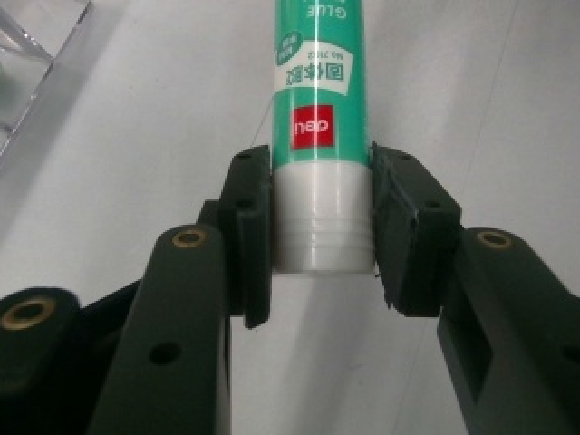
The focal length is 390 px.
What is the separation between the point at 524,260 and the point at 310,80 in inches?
2.20

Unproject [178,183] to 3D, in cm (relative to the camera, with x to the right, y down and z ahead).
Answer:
(-5.0, -1.5, 17.6)

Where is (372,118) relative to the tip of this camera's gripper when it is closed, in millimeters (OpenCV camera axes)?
(31, -39, 67)

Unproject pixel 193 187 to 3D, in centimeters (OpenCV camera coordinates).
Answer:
(-4.3, -1.3, 17.5)

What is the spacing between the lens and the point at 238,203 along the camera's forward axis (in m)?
0.075

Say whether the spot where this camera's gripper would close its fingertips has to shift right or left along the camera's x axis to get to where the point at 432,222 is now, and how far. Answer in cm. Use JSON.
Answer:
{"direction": "right", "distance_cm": 2.0}

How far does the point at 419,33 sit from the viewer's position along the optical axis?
7.26 inches

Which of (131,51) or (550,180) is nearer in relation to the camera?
(550,180)

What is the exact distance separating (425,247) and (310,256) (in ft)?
0.072

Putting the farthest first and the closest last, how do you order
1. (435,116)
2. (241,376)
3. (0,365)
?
(435,116)
(241,376)
(0,365)

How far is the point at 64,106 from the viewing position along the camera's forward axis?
195 mm

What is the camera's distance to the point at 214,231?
0.077 meters

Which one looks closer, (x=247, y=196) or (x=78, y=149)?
(x=247, y=196)

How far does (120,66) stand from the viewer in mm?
198

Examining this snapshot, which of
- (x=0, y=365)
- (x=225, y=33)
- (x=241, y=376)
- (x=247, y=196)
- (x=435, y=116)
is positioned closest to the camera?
(x=0, y=365)

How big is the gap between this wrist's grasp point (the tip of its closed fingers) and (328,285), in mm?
59

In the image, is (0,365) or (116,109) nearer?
(0,365)

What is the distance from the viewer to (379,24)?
18.8 cm

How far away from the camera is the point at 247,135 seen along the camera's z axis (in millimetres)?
179

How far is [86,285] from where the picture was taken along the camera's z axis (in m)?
0.168

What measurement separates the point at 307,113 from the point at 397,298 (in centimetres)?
4.3

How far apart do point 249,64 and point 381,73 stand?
6.3 centimetres

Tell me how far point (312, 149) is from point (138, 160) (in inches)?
4.89

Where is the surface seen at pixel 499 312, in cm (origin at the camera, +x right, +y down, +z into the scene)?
(3.1, 1.4, 5.8)

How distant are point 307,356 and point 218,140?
101 millimetres

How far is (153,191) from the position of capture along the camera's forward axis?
0.579ft

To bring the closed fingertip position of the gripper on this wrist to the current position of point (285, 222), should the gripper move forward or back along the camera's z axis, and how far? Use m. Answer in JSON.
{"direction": "back", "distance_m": 0.025}
